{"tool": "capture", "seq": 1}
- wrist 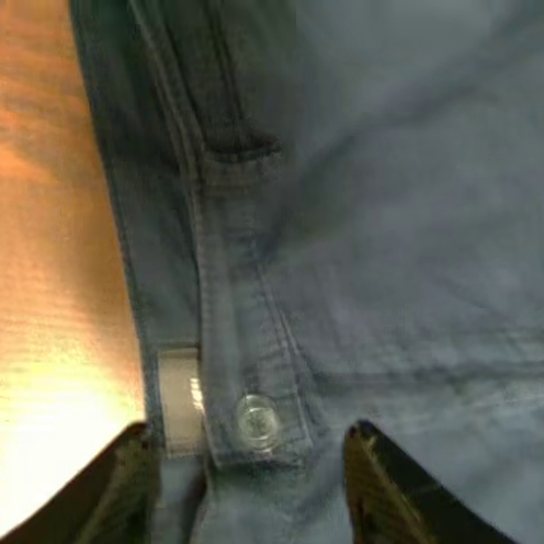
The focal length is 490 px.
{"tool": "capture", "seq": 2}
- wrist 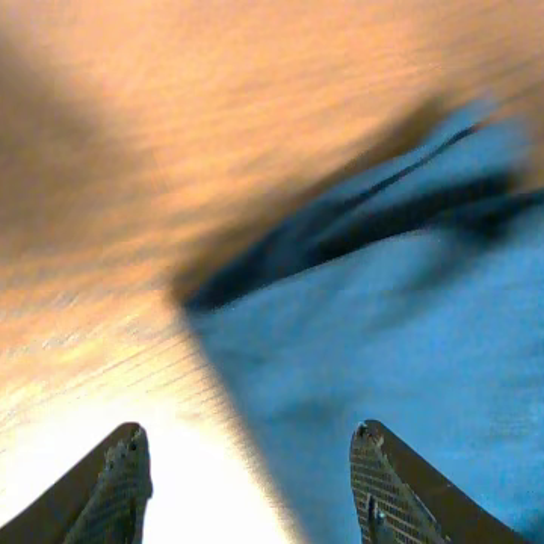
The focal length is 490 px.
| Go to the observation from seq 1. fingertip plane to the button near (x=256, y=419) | 8 centimeters |
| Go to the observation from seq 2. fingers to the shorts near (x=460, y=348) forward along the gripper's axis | 17 centimeters |
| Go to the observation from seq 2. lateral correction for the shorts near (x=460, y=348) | Right |
